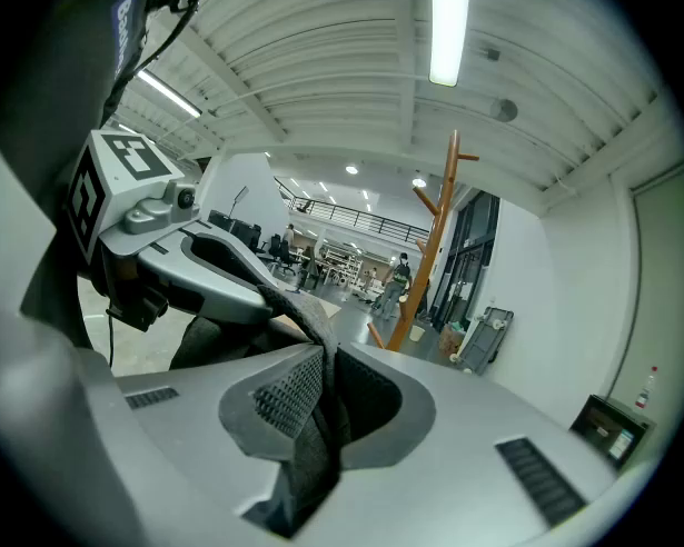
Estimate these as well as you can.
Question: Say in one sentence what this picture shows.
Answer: A wrist-level fisheye view shows grey gripper jaws with dark fabric between them, another gripper device on the left, and a large white indoor space with a wooden coat rack behind.

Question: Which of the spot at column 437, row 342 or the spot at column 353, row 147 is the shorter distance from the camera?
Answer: the spot at column 353, row 147

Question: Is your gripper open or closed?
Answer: It is mostly closed, with dark fabric between its jaws.

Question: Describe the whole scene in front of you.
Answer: Grey gripper jaws with dark fabric between them fill the foreground, and a second gripper carrying a cube with black-and-white markers is on the left. Beyond them is a bright, high-ceilinged workspace with a wooden coat rack, a folded cart against the wall, and people and office chairs farther back. A railing runs along an upper level, and lights hang from the white ceiling.

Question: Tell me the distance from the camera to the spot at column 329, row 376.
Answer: 0.3 ft

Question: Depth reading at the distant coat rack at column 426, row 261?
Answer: 1.3 ft

